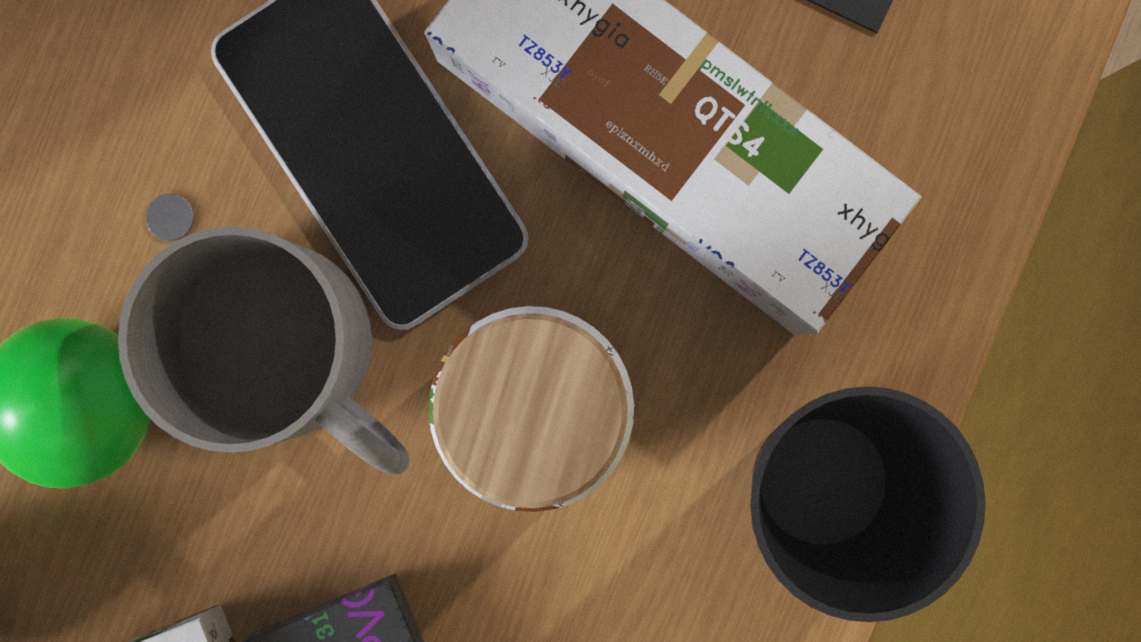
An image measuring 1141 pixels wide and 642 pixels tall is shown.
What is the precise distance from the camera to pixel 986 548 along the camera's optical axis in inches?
51.44

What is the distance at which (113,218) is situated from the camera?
2.351 ft

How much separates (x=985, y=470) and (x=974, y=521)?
2.692 feet

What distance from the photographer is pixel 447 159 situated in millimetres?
709

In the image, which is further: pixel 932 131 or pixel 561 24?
pixel 932 131

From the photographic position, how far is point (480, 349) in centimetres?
57.1

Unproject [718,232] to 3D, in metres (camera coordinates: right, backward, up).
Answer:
(0.055, -0.649, 0.033)

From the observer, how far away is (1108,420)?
114.6 centimetres

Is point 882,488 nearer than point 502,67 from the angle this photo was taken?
No

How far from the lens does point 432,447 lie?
0.715 meters

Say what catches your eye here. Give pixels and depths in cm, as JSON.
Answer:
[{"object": "box", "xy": [685, 142], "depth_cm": 65.0}, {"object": "phone", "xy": [371, 152], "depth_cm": 70.9}]

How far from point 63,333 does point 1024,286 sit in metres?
1.040

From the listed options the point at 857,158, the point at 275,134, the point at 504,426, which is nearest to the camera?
the point at 504,426

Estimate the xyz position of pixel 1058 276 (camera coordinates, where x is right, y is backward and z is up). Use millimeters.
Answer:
(398, -1419, 36)

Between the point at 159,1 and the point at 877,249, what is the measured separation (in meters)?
0.311

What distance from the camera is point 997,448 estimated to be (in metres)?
1.393

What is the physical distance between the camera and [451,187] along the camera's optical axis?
2.325 ft
